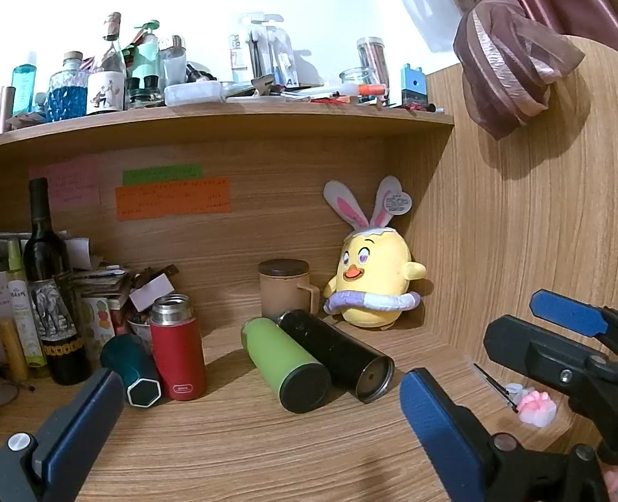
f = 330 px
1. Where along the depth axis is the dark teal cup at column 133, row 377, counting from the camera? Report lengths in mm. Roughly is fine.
326
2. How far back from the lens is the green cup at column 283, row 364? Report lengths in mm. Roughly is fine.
364
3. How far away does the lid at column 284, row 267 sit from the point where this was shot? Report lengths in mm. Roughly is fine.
573
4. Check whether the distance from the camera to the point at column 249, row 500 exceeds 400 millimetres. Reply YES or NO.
NO.
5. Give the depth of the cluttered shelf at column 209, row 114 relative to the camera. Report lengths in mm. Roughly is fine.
351
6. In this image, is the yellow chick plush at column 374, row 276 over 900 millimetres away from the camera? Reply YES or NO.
NO.
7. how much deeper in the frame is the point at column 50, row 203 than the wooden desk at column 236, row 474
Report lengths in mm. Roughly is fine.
215
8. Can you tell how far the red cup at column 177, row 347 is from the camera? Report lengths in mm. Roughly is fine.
349
